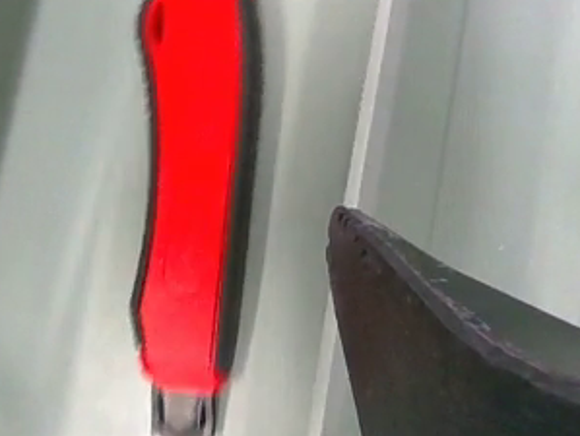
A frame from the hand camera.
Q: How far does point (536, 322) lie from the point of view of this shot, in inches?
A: 4 inches
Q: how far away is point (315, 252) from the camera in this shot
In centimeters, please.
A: 24 centimeters
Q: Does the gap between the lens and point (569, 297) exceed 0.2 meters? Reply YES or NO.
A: YES
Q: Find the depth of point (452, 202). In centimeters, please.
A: 36 centimeters
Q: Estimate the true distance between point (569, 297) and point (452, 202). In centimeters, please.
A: 6 centimeters
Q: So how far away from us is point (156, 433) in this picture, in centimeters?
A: 24 centimeters
